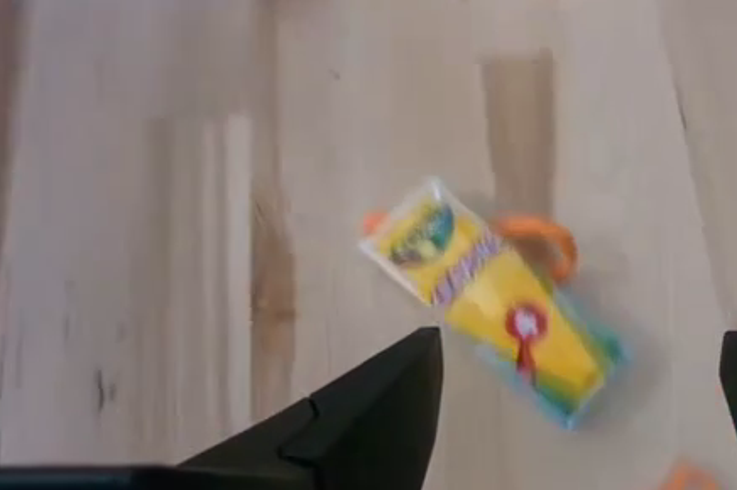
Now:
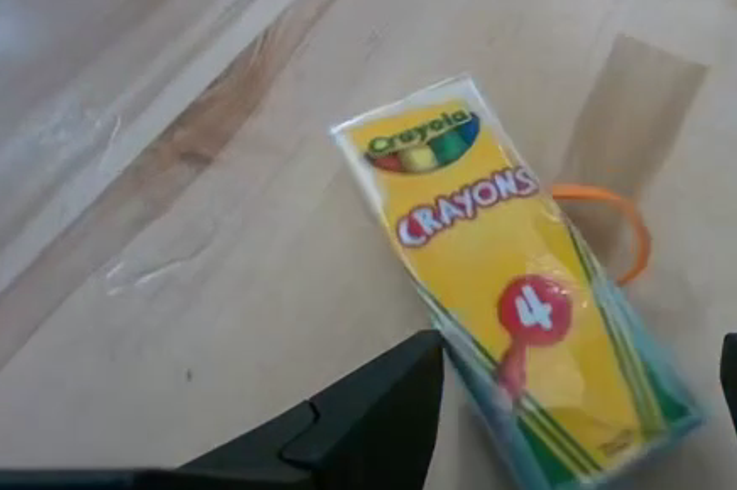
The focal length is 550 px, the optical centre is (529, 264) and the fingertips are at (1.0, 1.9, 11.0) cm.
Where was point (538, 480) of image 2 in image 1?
[561, 412]
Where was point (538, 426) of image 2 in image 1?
[549, 385]
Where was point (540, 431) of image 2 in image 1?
[550, 387]
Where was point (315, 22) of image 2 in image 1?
[278, 172]
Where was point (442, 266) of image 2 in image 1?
[465, 314]
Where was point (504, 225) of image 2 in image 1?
[491, 277]
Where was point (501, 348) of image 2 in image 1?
[516, 351]
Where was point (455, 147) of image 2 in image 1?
[444, 235]
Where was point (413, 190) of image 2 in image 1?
[431, 273]
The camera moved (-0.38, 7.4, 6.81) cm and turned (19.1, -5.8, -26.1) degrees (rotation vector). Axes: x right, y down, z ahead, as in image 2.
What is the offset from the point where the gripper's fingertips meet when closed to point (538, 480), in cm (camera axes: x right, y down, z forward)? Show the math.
Same point in image 1: (561, 412)
Lens distortion: small
Without the rotation = (561, 412) rotated by (-19.1, 5.8, 26.1) degrees = (499, 644)
Shift in y = 644 - 480 = 164 px
Pixels from centre = 644 - 264 = 380 px
Depth = (focal length * move down - pixels from centre * move ahead) / shift = (550 * 7.4 - 380 * 6.81) / 164 = (4070 - 2587.8) / 164 = 1482.2 / 164 = 9.0 cm
Right of the camera = (x - centre x) * depth / focal length = (538 - 529) * 9.0 / 550 = 0.1 cm
Down from the camera = (y - centre y) * depth / focal length = (480 - 264) * 9.0 / 550 = 3.5 cm
From the fingertips = (right, down, depth) - fingertips = (0.1, 3.5, 9.0) - (1.0, 1.9, 11.0) = (-0.9, 1.6, -2.0) cm
Between the fingers? yes
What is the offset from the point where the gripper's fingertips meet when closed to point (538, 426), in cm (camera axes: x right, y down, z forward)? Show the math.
Same point in image 1: (549, 385)
Lens distortion: small
Without the rotation = (549, 385) rotated by (-19.1, 5.8, 26.1) degrees = (501, 604)
Shift in y = 604 - 426 = 178 px
Pixels from centre = 604 - 264 = 340 px
Depth = (focal length * move down - pixels from centre * move ahead) / shift = (550 * 7.4 - 340 * 6.81) / 178 = (4070 - 2315.4) / 178 = 1754.6 / 178 = 9.9 cm
Right of the camera = (x - centre x) * depth / focal length = (538 - 529) * 9.9 / 550 = 0.2 cm
Down from the camera = (y - centre y) * depth / focal length = (426 - 264) * 9.9 / 550 = 2.9 cm
From the fingertips = (right, down, depth) - fingertips = (0.2, 2.9, 9.9) - (1.0, 1.9, 11.0) = (-0.8, 1.0, -1.1) cm
Between the fingers? yes
